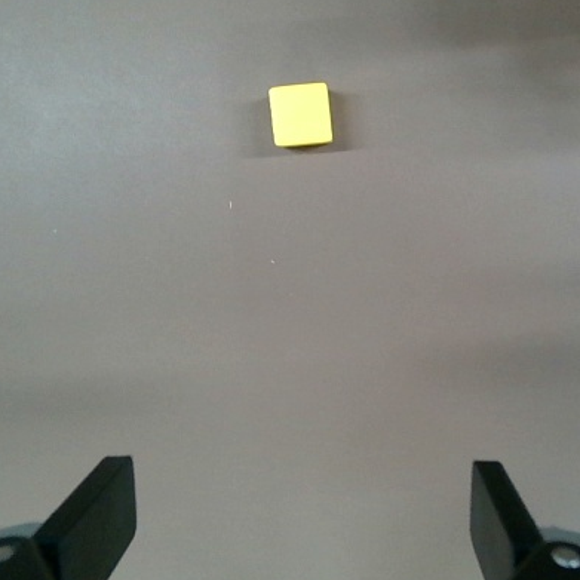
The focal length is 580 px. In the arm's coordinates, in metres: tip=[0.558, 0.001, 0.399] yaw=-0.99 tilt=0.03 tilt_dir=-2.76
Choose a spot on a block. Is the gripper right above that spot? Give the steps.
Block: at (300, 114)
Where the gripper would land: (333, 266)
Error right in the image ≈ -0.026 m
Error up in the image ≈ 0.139 m
Image right, in the arm's axes = (cos(yaw), sin(yaw)) = (cos(-0.99), sin(-0.99)) = (0.549, -0.836)
Image up, in the arm's axes = (-sin(yaw), cos(yaw)) = (0.836, 0.549)
Move = error right * image right + error up * image up = -0.026 * (0.549, -0.836) + 0.139 * (0.836, 0.549) = (0.102, 0.098) m
New position = tip + move = (0.558, 0.001) + (0.102, 0.098) = (0.660, 0.099) m
Distance to move = sqrt(0.102^2 + 0.098^2) = 0.141 m
Lined up (within 0.02 m)? 0.141 >= 0.02, so no
